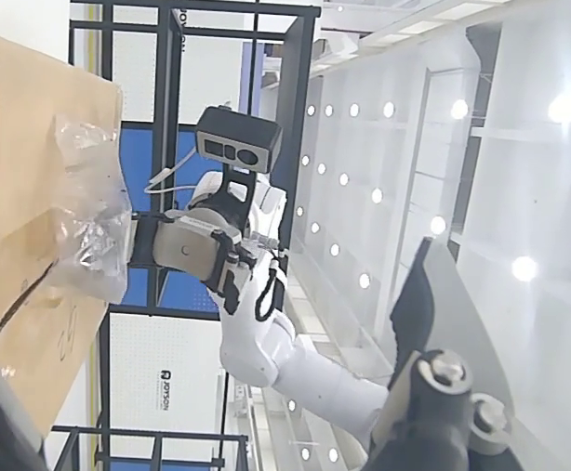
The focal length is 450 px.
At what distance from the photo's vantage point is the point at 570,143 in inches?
188.45

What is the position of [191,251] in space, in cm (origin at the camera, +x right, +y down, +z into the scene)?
(-7.9, 1.3, 36.9)

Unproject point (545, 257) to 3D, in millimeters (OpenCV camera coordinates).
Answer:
(2660, 227, 5054)

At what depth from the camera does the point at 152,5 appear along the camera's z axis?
3.101 feet

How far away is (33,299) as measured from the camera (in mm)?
216

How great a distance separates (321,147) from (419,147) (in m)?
1.603

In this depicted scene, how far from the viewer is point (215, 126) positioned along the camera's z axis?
1.163 ft

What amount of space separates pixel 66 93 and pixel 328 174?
7019mm

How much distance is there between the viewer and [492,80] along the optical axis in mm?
5396

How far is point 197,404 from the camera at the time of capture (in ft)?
11.774

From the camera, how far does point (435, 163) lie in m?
5.935

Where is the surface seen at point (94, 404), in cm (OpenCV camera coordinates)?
(-150.2, 135.4, 334.7)

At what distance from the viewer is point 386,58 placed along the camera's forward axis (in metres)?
6.435

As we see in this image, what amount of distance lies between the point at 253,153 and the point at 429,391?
0.296 meters

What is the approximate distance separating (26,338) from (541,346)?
5.699 meters

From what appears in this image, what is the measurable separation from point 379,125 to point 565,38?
91.77 inches

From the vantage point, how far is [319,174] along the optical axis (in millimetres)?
7178

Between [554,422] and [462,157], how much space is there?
116.73 inches
